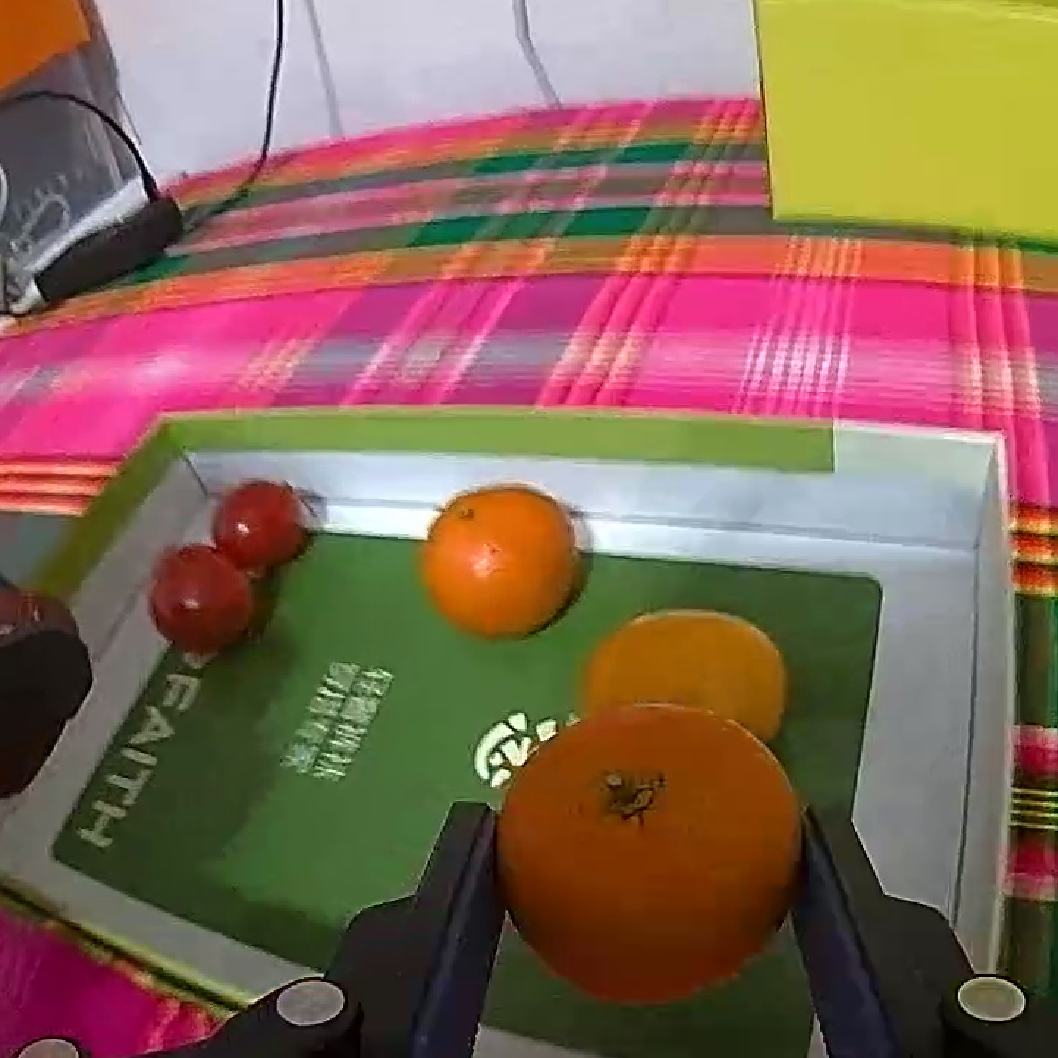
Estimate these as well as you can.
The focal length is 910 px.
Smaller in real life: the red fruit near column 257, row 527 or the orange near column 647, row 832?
the red fruit
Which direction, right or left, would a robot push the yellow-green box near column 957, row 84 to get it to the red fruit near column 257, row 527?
left
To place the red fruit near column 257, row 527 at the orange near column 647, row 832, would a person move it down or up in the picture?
down
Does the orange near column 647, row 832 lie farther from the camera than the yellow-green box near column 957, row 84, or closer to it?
closer
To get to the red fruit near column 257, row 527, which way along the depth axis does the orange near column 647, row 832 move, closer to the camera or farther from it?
farther
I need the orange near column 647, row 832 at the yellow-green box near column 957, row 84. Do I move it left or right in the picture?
right
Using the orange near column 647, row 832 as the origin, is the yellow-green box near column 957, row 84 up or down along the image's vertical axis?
up
